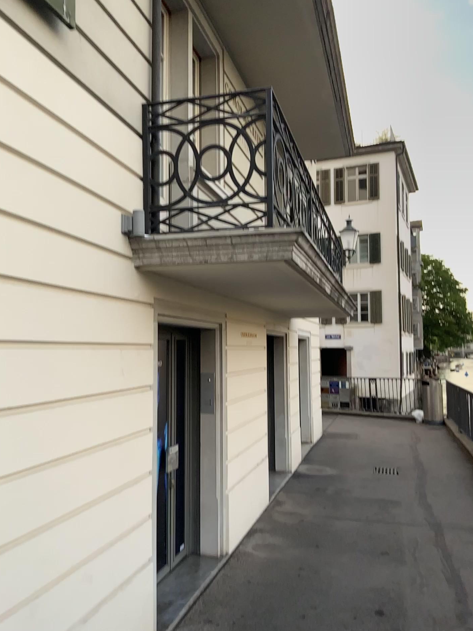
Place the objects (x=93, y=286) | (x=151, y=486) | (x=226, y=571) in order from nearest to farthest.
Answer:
(x=93, y=286)
(x=151, y=486)
(x=226, y=571)

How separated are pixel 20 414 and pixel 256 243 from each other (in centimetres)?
157

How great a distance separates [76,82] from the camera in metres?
2.75

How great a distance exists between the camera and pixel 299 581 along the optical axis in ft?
14.4

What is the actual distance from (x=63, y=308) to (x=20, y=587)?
122 cm

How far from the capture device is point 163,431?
4746 millimetres

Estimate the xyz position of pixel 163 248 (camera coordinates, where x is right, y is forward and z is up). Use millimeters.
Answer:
(-436, 3205, 402)

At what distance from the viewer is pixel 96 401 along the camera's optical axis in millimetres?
2886

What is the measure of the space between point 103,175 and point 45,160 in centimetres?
56

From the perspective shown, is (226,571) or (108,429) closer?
(108,429)

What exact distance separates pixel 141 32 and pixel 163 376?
2725 millimetres

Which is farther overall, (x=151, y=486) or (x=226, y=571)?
(x=226, y=571)

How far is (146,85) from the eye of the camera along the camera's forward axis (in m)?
3.53

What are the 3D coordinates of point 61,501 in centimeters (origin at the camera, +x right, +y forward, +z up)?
(-83, 255, -88)

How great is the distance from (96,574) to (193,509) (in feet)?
7.10

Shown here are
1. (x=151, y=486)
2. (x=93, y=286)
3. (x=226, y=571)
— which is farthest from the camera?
(x=226, y=571)

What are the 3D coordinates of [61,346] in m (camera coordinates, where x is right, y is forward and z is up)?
(-0.84, 2.57, -0.15)

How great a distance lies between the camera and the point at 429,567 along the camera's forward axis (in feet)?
15.7

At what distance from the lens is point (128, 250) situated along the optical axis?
3.27 metres

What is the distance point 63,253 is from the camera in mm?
2607

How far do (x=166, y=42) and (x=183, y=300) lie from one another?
2.27 m

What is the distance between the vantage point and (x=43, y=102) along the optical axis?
248 cm
